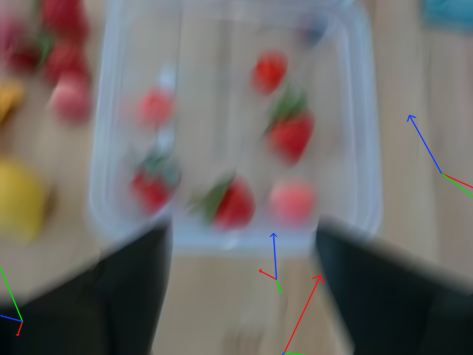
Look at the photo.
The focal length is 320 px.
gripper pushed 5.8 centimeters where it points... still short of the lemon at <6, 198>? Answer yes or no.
Yes.
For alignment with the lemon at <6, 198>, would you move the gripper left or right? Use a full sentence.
To grasp the lemon at <6, 198>, the jaws have to slide left.
